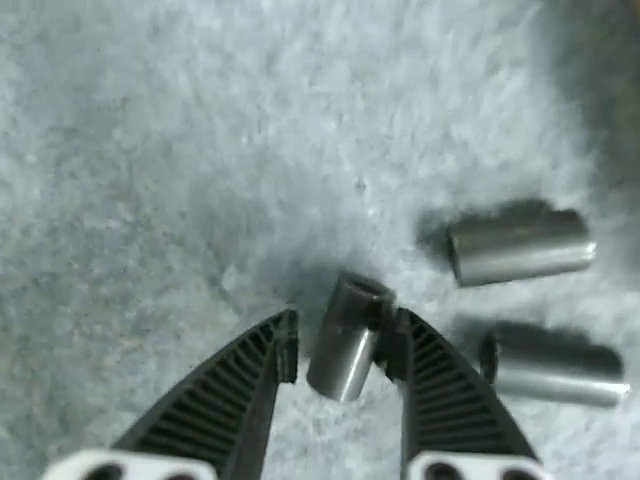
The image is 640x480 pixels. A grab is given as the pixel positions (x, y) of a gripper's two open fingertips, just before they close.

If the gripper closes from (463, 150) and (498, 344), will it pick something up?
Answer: No

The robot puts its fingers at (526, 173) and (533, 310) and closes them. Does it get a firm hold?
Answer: Yes

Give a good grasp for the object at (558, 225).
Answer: [[503, 174], [520, 313]]

